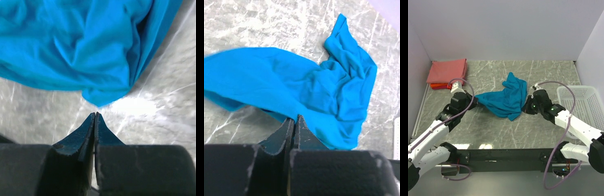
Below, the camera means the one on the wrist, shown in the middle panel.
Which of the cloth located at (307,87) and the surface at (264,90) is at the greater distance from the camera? The cloth located at (307,87) sits farther back.
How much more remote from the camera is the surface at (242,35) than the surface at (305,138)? The surface at (242,35) sits 7.7 inches further back.
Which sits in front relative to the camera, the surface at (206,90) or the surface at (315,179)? The surface at (315,179), by the look of it.
